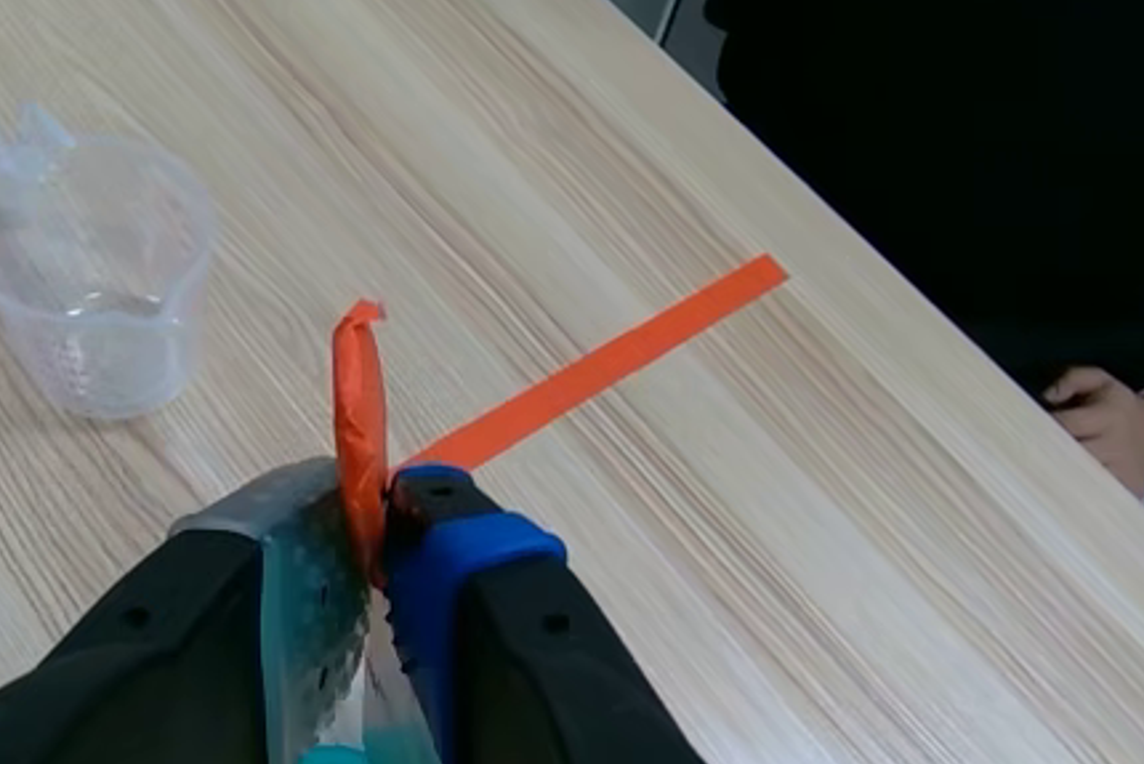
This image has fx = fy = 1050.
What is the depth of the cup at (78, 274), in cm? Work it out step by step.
Actual span ≈ 11.0 cm
Edges: (60, 404), (99, 136)
Span in pixels = √((99 - 60)² + (404 - 136)²) = 271 px
Distance from the camera = focal length · actual span / span in pixels = 1050 · 11.0 / 271 = 42.6 cm
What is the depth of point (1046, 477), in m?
0.535
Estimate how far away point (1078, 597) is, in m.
0.503
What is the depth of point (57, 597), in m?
0.409
